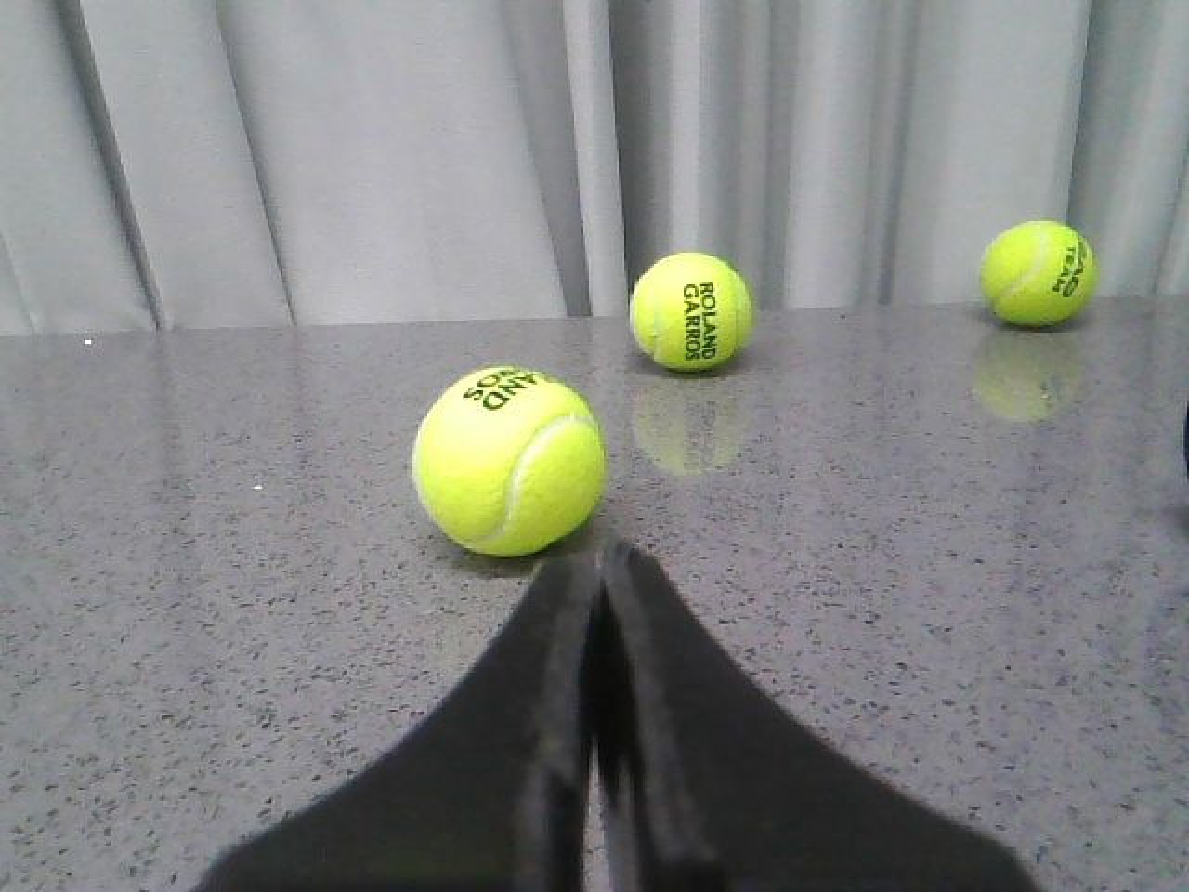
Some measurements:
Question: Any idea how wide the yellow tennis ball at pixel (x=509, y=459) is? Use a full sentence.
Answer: Side to side, the width of the yellow tennis ball at pixel (x=509, y=459) is about 6.7 cm.

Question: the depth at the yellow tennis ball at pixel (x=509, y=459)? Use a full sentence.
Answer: The yellow tennis ball at pixel (x=509, y=459) is at a depth of 30.1 cm.

